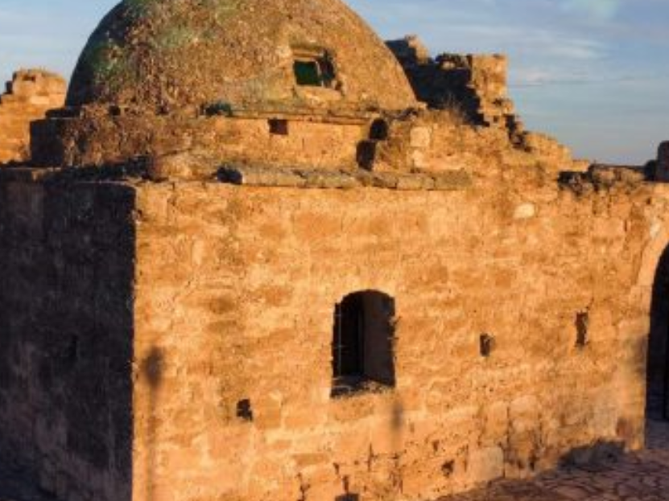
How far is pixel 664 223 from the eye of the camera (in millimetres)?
9337

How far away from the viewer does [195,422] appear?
245 inches

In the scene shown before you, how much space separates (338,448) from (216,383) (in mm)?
1266

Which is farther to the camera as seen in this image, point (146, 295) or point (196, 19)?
point (196, 19)

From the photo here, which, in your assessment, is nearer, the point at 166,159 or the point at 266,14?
the point at 166,159

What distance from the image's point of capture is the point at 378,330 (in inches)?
294

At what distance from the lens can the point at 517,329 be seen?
8173mm

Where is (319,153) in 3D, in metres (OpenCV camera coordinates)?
(-0.13, -0.79, 7.40)

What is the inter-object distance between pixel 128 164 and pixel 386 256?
2.14m

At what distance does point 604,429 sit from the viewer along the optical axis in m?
8.95

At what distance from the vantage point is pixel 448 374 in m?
7.68

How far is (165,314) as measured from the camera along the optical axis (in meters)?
6.07

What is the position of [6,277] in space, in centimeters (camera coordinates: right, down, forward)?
(-296, 24, 807)

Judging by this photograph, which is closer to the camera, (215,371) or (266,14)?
(215,371)

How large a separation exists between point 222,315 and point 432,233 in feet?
6.82

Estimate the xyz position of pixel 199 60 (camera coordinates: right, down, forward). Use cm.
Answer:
(-116, -163, 775)

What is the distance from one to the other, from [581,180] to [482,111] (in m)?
3.14

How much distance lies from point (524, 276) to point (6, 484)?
16.0ft

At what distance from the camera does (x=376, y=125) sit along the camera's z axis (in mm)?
7606

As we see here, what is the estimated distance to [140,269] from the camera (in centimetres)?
595

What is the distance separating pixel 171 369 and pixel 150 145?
207cm
